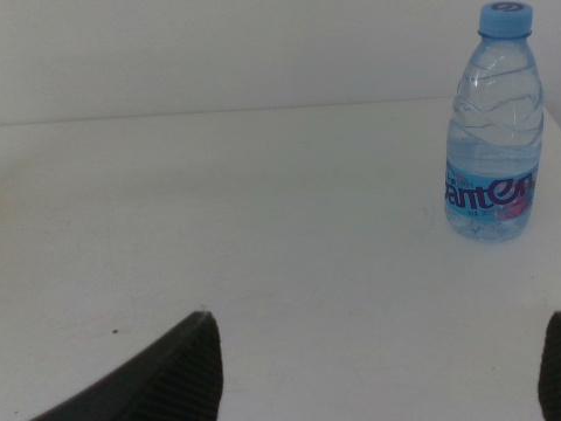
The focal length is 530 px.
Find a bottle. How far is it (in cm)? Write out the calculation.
Position in the image: (494, 136)
Edges: (453, 117), (542, 126)
Span in pixels = √((542 − 453)² + (126 − 117)²) = 89 px
Actual span ≈ 6.1 cm
Depth = focal length × actual span / span in pixels = 530 × 6.1 / 89 = 36.3 cm
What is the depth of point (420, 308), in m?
0.353
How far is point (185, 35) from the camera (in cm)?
58.9
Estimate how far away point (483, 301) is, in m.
0.355
